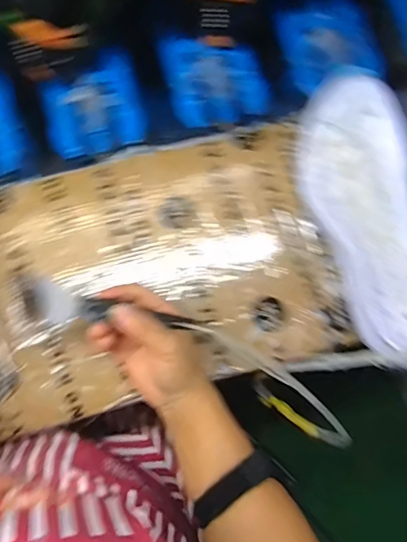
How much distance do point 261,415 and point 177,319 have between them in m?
0.738

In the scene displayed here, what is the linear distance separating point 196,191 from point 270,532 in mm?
301

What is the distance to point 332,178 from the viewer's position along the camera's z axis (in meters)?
0.444

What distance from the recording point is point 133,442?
1.818ft

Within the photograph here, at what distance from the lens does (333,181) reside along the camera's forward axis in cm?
44.5

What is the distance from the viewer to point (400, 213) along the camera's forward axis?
1.430 ft

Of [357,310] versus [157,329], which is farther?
[357,310]

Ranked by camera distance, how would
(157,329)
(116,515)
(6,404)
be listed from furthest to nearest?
1. (6,404)
2. (157,329)
3. (116,515)

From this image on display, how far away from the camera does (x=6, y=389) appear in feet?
1.387

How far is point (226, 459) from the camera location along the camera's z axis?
0.371 m

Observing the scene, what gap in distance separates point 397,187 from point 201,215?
0.191 meters

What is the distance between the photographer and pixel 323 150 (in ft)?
1.440

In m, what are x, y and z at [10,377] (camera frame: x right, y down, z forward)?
(-0.180, 0.099, 0.425)

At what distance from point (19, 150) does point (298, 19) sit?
1.157 ft

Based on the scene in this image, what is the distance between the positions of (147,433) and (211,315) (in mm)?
212

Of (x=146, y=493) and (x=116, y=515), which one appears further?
(x=146, y=493)

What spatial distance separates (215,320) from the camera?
43.8 cm

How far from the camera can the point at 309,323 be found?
0.435m

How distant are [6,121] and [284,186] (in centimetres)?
31.7

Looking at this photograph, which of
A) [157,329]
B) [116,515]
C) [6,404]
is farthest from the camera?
[6,404]

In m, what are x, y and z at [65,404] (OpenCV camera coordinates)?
(-0.127, 0.123, 0.421)

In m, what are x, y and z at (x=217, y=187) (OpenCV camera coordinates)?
(0.014, -0.084, 0.452)
